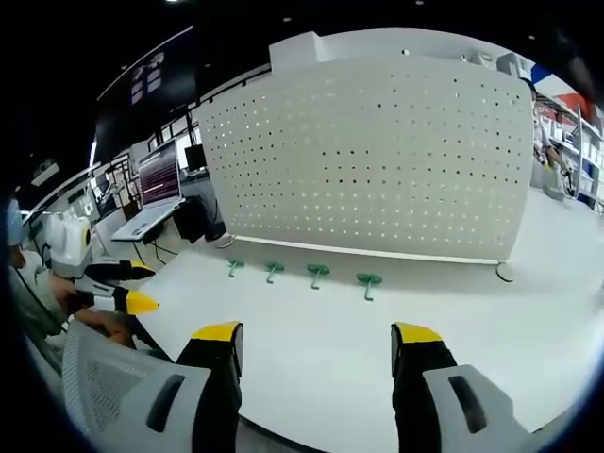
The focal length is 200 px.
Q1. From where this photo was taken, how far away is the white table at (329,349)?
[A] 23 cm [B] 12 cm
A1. A

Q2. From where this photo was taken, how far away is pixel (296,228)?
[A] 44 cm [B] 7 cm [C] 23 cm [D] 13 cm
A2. A

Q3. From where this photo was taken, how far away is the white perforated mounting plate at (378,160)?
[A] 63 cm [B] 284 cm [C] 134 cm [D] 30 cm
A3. D

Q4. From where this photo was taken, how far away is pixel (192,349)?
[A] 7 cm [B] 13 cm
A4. A

